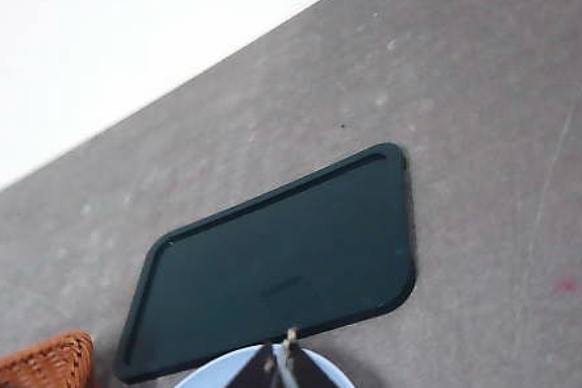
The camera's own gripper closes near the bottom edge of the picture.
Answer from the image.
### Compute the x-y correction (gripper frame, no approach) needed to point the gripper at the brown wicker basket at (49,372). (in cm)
left: 18.6 centimeters; down: 19.9 centimeters

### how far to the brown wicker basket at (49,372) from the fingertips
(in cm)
~40.9 centimeters

